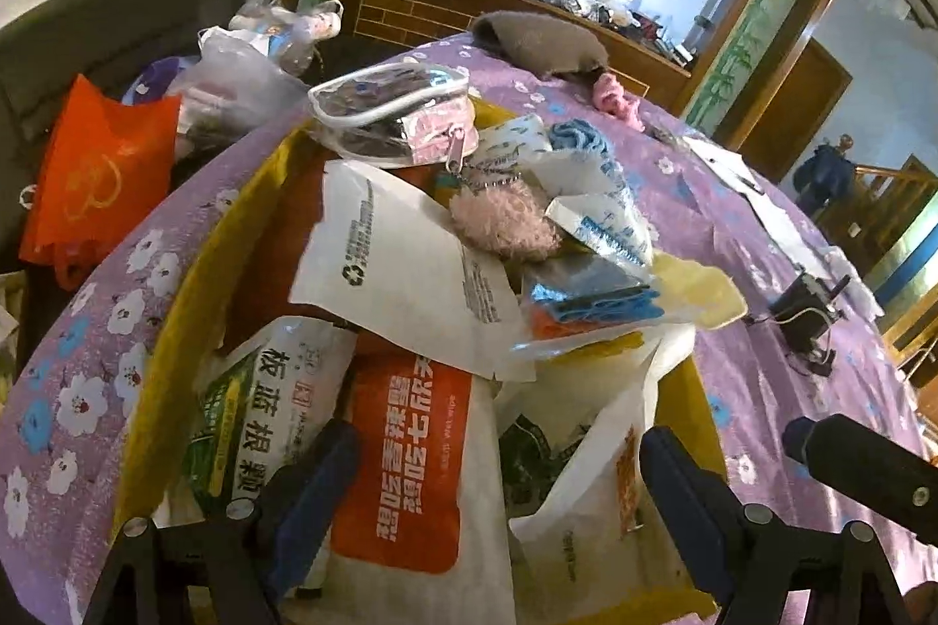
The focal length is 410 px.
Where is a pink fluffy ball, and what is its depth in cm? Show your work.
Pixel: (505, 221)
Edges: (456, 230), (546, 217)
Size in the image = sqrt((546 - 456)^2 + (230 - 217)^2) = 91 px
Physical size ≈ 3.4 cm
Depth = focal length * physical size / size in the image = 410 * 3.4 / 91 = 15.3 cm
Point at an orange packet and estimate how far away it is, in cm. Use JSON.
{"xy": [405, 476], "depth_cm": 10.1}
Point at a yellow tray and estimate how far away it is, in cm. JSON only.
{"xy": [174, 324], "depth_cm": 9.1}
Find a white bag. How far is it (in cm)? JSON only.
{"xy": [399, 271], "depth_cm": 10.9}
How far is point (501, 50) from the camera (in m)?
0.504
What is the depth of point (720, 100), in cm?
114.0
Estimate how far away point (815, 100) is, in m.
2.875
